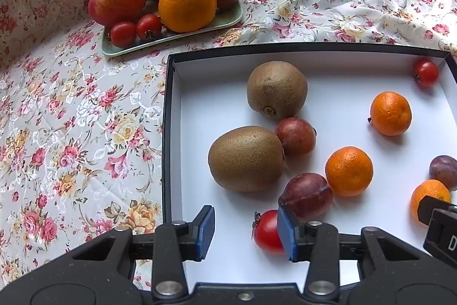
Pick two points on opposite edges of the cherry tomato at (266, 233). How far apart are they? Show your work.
True size ≈ 3.1 cm
Endpoints: (263, 213), (270, 253)
Size in the image = √((270 − 263)² + (253 − 213)²) = 41 px
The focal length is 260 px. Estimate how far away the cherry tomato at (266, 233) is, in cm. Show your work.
Depth = focal length × true size ÷ size in the image = 260 × 3.1 ÷ 41 = 19.7 cm
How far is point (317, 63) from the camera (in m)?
0.25
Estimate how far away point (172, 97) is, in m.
0.22
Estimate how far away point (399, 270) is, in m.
0.06
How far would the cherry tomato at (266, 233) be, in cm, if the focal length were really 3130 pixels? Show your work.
Depth = focal length × true size ÷ size in the image = 3130 × 3.1 ÷ 41 = 236.7 cm
